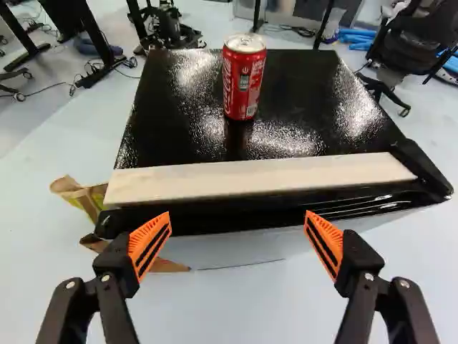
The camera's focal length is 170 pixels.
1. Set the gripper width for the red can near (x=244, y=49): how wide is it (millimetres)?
56 mm.
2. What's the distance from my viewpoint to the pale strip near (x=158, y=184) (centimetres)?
21.8 cm.
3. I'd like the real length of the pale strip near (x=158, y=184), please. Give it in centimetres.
42.0 cm.
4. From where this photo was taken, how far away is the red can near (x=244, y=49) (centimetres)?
21.2 cm.
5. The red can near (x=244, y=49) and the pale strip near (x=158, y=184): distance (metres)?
0.201 m.
